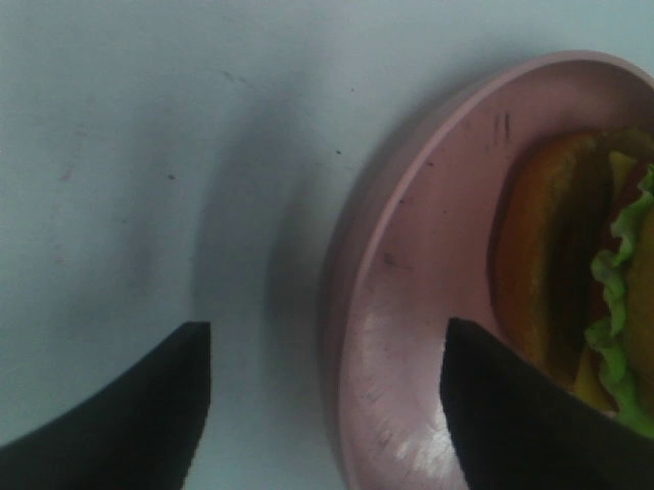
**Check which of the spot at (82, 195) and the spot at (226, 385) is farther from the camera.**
the spot at (226, 385)

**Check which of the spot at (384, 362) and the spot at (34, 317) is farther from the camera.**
the spot at (384, 362)

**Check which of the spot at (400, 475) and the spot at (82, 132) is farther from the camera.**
the spot at (400, 475)

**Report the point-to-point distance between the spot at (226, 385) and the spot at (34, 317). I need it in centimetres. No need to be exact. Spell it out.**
six centimetres

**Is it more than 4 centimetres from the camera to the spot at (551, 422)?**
yes

